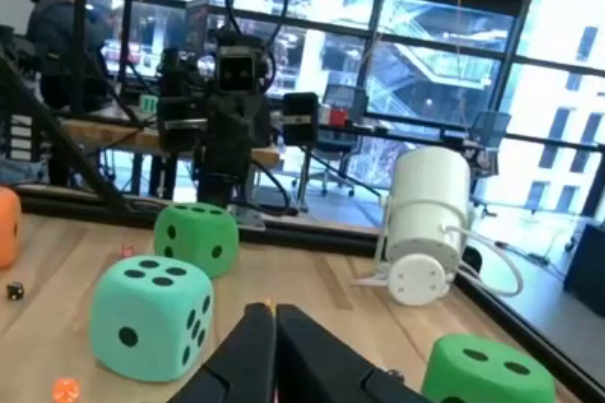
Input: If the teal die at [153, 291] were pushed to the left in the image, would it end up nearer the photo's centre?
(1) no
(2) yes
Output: 1
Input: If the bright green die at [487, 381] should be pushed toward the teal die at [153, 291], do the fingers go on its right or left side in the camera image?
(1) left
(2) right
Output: 2
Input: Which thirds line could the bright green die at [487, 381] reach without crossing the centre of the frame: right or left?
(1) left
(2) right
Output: 2
